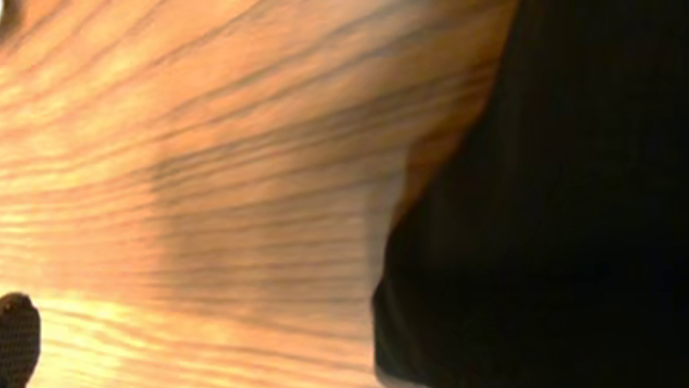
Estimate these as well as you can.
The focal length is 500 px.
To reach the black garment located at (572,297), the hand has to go right.
